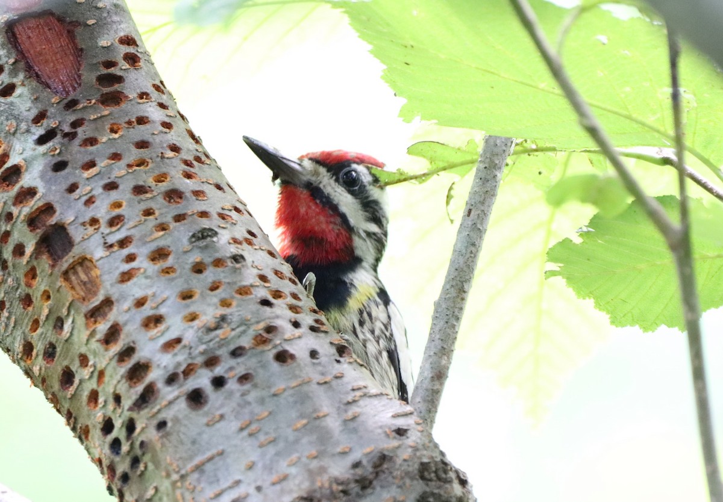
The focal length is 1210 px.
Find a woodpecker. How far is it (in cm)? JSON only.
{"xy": [341, 253], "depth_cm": 44.5}
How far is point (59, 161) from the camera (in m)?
0.29
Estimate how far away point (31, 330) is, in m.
0.28
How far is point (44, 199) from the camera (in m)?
0.28
